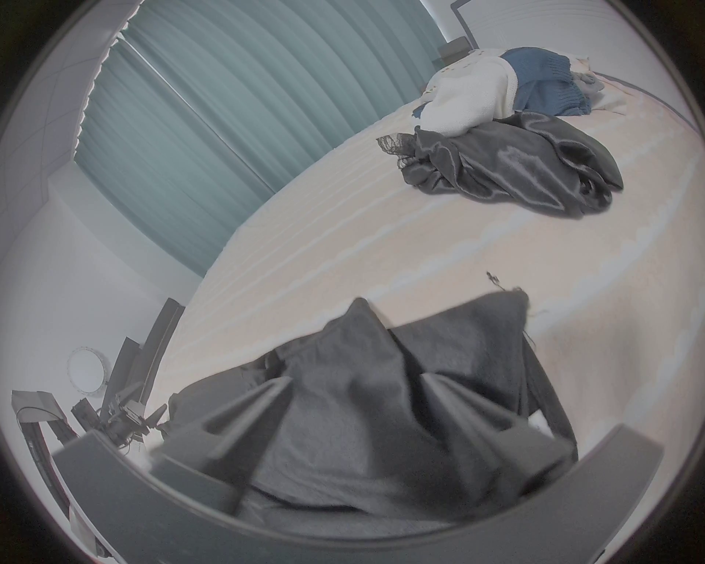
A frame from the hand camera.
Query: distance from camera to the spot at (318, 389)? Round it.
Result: It's roughly 14 centimeters from the lens.
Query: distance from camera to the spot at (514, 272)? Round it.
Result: It's roughly 10 centimeters from the lens.
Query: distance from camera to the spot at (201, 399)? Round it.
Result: It's roughly 23 centimeters from the lens.
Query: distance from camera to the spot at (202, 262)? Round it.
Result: It's roughly 198 centimeters from the lens.
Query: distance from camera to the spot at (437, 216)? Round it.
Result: It's roughly 18 centimeters from the lens.
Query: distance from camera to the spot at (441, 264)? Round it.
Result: It's roughly 14 centimeters from the lens.
